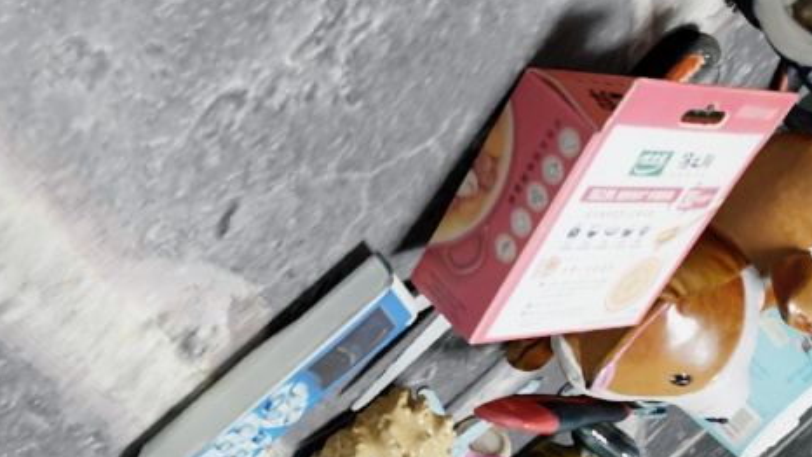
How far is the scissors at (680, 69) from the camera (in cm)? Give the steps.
Opposite edges: (352, 402), (719, 42)
Physical span across the view ~ 23.0 cm
Span in the image = sqrt((719 - 352)**2 + (402 - 42)**2) = 514 px
Focal length ~ 1600 px
Distance from the camera = focal length * physical span / span in the image = 1600 * 23.0 / 514 = 71.6 cm
